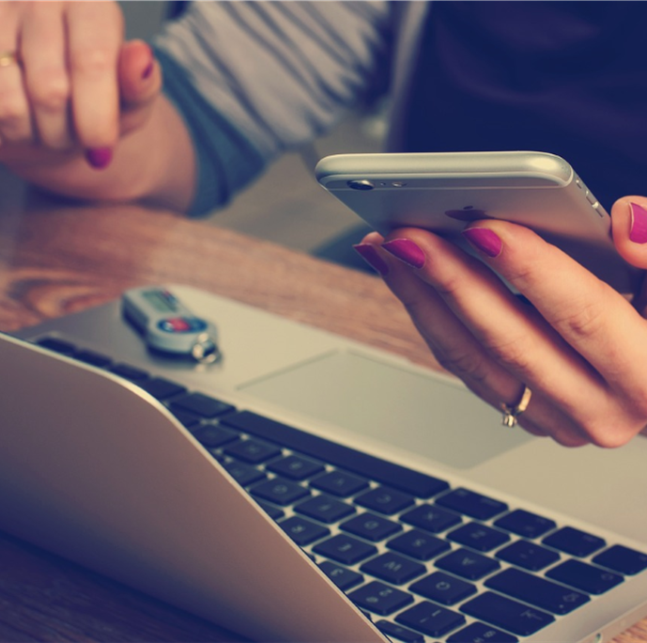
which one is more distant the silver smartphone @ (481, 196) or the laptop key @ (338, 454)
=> The laptop key.
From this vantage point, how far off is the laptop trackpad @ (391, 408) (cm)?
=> The camera is 55.6 centimeters from the laptop trackpad @ (391, 408).
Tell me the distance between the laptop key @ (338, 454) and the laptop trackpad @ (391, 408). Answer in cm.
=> Around 5.5 centimeters.
